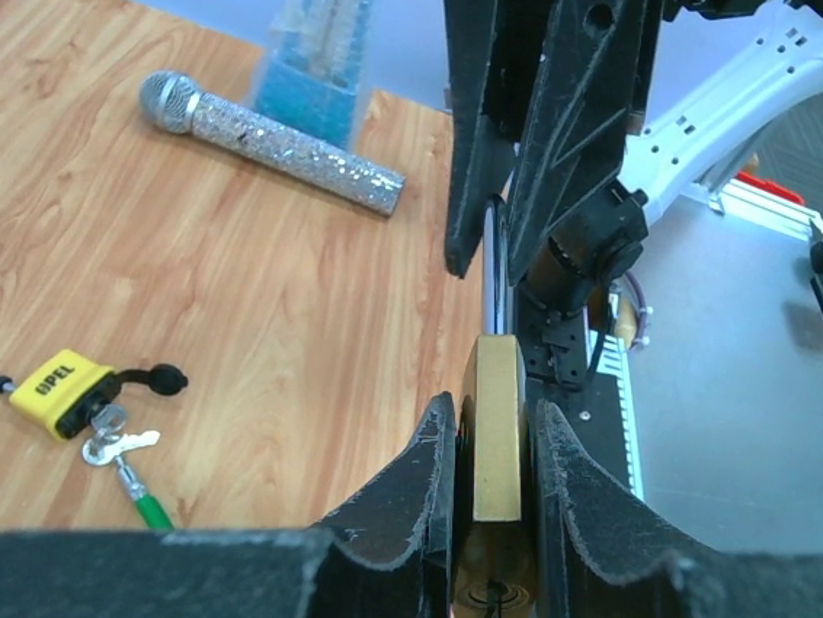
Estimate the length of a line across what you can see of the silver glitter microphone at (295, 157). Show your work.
Real span ≈ 22.7 cm
Opposite edges: (142, 87), (394, 203)
Apparent span = √((394 - 142)² + (203 - 87)²) = 277 px
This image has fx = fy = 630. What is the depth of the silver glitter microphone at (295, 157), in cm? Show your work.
Distance = focal length × real span / apparent span = 630 × 22.7 / 277 = 51.6 cm
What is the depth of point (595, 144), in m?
0.221
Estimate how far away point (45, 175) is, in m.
0.479
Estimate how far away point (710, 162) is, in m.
0.504
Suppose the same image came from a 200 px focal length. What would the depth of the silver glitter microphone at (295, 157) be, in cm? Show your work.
Distance = focal length × real span / apparent span = 200 × 22.7 / 277 = 16.4 cm
